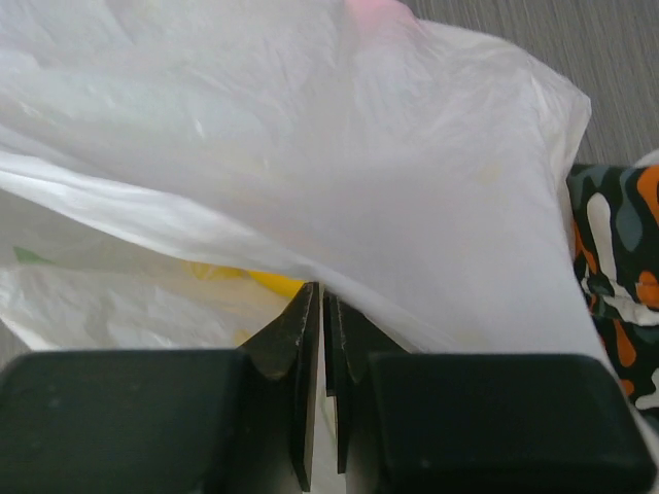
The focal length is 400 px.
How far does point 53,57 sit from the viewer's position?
1.031 ft

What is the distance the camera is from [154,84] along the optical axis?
1.056ft

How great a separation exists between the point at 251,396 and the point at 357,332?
2.19 inches

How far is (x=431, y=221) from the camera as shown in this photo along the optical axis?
32.6cm

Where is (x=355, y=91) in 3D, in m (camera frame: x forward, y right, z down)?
(0.356, 0.022, -0.138)

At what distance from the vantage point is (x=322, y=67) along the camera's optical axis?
1.166 feet

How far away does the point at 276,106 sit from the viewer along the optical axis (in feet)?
1.085

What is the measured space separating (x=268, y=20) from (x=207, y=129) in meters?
0.131

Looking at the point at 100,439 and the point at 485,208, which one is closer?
the point at 100,439

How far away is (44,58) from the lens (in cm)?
31.1

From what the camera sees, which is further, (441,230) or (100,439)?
(441,230)

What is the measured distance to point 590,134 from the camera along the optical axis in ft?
1.137

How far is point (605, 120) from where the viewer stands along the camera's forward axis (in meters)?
0.350

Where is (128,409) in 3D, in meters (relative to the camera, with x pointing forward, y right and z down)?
(0.031, -0.016, 0.013)

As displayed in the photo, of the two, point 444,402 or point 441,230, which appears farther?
point 441,230

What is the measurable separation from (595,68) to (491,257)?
0.660 feet

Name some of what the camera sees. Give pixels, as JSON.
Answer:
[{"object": "film", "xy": [340, 154]}]
